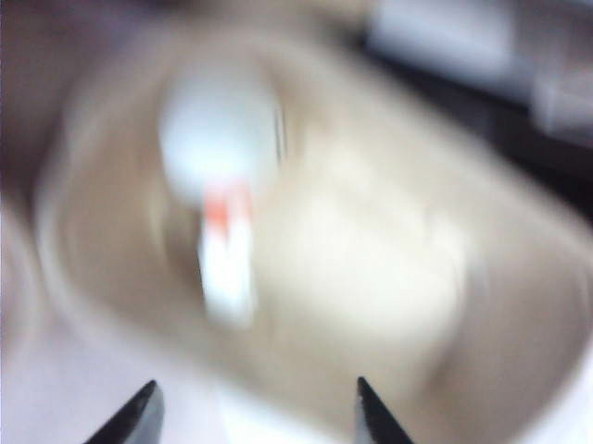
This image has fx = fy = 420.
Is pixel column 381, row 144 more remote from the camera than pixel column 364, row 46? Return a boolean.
True
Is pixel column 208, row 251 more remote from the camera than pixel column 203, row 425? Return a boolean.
False
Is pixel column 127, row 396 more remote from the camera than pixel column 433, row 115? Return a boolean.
True
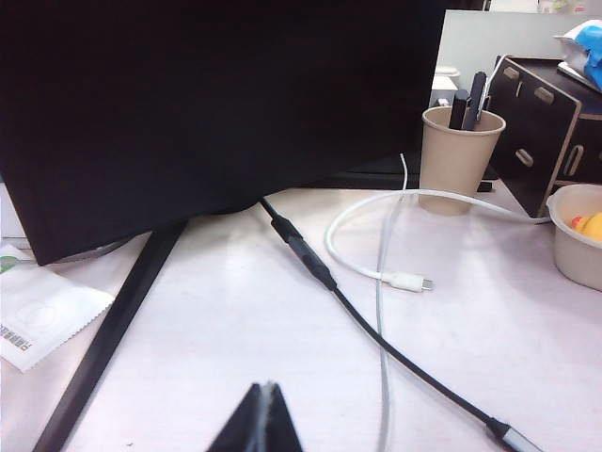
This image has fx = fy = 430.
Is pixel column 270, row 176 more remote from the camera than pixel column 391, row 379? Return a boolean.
True
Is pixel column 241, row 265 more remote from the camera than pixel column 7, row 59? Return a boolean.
True
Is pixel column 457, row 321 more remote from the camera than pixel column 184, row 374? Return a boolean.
True
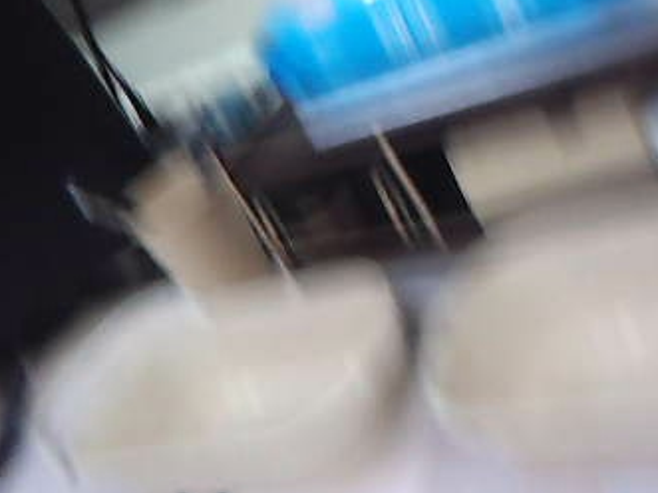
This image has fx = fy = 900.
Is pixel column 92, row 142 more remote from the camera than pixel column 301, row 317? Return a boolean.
True
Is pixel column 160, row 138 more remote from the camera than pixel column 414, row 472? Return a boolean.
True
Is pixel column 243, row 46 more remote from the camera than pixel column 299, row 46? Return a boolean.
True
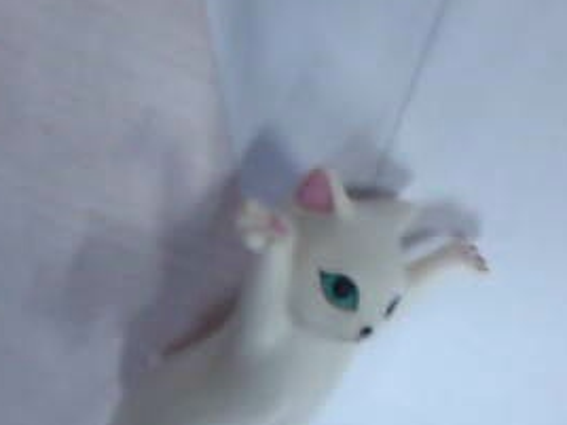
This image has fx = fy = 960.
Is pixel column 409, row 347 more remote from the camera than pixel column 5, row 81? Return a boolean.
True
